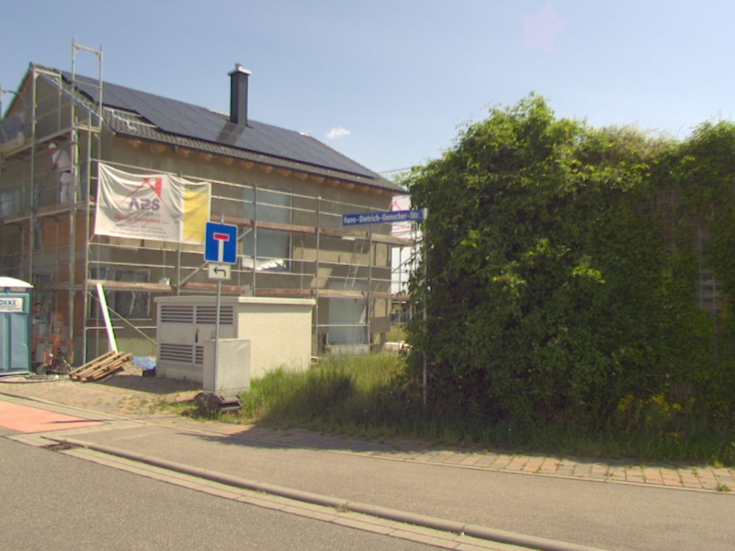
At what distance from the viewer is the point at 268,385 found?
13.1 meters

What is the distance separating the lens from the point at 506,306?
8.61 meters

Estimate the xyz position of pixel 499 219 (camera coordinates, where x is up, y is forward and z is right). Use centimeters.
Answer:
(72, 918, 173)

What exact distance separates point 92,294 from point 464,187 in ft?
37.5

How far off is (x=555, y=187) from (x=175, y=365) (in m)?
8.85

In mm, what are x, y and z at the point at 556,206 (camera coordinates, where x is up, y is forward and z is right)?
(902, 9389, 2536)

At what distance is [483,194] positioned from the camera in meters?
9.39

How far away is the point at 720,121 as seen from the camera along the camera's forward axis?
9.37 meters

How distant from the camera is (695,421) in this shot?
8.50 meters

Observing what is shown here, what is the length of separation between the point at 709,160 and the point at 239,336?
827 cm

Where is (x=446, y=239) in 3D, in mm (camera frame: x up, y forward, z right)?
(461, 9092, 1027)

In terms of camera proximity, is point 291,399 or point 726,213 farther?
point 291,399

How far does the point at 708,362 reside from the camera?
8679 millimetres

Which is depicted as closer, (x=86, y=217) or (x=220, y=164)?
(x=86, y=217)

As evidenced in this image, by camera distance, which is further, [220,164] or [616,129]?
[220,164]

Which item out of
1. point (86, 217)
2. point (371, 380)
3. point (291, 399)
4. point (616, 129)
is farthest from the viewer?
point (86, 217)

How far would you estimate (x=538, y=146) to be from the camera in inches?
376

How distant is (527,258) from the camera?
8.81 m

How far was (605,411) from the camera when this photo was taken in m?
8.70

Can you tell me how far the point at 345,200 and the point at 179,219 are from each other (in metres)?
7.73

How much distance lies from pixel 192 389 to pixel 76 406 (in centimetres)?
250

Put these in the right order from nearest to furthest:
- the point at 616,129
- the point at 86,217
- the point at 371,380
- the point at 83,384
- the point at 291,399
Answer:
the point at 616,129, the point at 291,399, the point at 371,380, the point at 83,384, the point at 86,217

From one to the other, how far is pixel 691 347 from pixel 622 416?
1.27m
